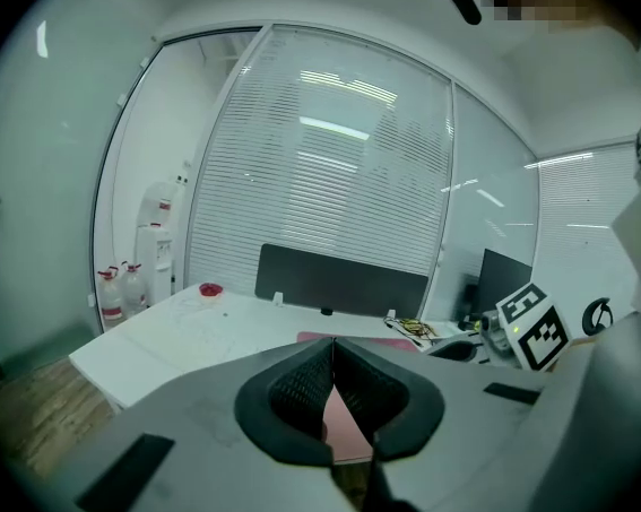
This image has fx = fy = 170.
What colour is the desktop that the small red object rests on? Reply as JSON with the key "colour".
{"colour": "white"}

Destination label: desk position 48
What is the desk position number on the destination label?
The destination label gives desk position 48.

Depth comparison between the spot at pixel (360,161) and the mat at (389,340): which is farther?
Of the spot at pixel (360,161) and the mat at (389,340), the one sitting further away is the spot at pixel (360,161).

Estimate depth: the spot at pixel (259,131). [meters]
Looking through the camera, the spot at pixel (259,131) is about 0.631 meters away.

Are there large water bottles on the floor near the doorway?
Yes, there are large clear bottles near the doorway.

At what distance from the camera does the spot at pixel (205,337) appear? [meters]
From where the picture was taken, the spot at pixel (205,337) is about 0.377 meters away.

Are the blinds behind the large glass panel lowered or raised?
Lowered

